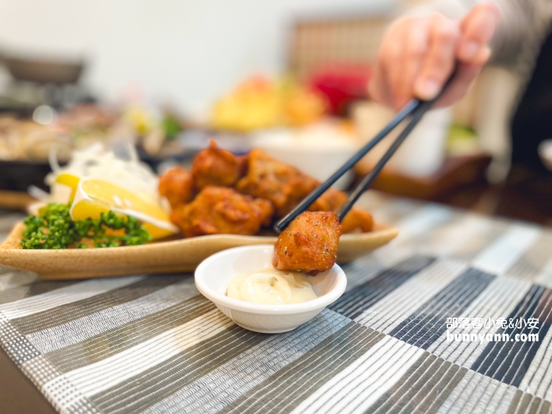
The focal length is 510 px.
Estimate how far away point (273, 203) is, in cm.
32.8
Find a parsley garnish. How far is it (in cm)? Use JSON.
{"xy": [74, 232], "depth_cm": 30.6}
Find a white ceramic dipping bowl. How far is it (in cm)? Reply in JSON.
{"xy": [260, 313], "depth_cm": 24.6}
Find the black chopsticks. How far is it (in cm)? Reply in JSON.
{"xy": [371, 176], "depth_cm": 32.3}
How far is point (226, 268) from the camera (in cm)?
29.0
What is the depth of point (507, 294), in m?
0.32
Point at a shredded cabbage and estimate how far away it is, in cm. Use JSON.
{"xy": [110, 170], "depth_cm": 35.2}
